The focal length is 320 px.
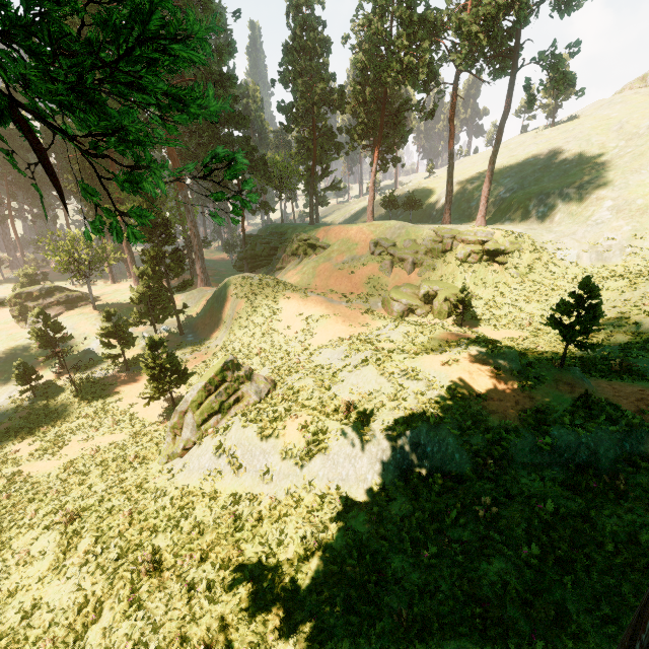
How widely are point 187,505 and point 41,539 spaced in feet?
21.1

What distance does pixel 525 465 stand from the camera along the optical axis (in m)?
10.1

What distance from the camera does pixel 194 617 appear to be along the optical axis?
8.62m

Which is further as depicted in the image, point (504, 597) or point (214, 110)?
point (504, 597)

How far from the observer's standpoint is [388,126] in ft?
156

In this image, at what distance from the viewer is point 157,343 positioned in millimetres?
21766

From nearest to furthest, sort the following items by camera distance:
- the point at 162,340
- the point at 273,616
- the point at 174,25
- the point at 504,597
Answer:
the point at 174,25, the point at 504,597, the point at 273,616, the point at 162,340

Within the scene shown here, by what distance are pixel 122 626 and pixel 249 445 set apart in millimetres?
6282

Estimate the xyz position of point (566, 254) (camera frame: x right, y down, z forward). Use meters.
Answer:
(22.62, -6.59, 30.34)

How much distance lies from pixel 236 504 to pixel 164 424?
41.4 feet

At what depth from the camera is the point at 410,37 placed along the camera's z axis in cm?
3569

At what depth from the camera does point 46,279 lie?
52.8 metres

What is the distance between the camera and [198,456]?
49.5ft

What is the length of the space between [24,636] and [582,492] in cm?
1678

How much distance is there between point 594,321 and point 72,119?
588 inches

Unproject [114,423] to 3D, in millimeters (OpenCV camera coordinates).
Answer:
(-15198, 7141, 23438)

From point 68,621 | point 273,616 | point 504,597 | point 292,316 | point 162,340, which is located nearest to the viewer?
point 504,597

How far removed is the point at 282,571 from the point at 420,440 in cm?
580

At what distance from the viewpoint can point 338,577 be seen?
883cm

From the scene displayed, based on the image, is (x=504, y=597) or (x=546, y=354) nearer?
(x=504, y=597)

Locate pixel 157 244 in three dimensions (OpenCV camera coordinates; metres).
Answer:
(-17.67, -8.43, 34.38)

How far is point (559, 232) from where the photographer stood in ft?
109

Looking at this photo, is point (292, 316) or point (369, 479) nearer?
point (369, 479)
